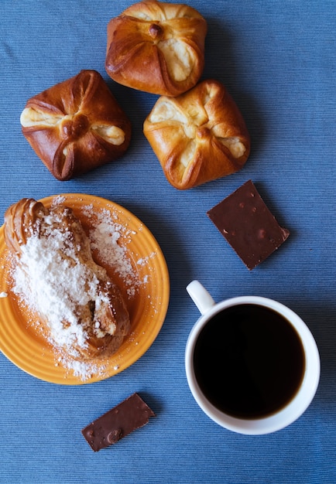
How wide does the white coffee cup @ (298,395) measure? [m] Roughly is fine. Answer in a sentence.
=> To grasp the white coffee cup @ (298,395), the gripper must open about 0.09 m.
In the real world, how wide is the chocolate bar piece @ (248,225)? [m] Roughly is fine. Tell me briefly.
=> The chocolate bar piece @ (248,225) measures 0.04 m across.
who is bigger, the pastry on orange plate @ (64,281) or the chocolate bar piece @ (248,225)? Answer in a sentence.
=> Between the pastry on orange plate @ (64,281) and the chocolate bar piece @ (248,225), the one that would be longer end to end is the pastry on orange plate.
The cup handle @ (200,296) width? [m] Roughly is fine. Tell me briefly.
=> In reality, the cup handle @ (200,296) is 0.01 m wide.
